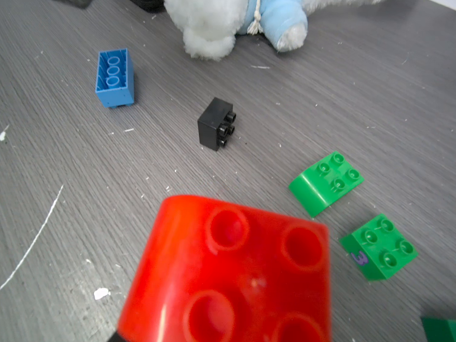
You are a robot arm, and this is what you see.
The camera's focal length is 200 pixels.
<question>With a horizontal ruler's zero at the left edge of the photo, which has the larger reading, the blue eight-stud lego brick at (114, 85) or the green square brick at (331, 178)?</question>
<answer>The green square brick.</answer>
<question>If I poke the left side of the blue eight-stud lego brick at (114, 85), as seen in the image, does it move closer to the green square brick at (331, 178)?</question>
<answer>Yes.</answer>
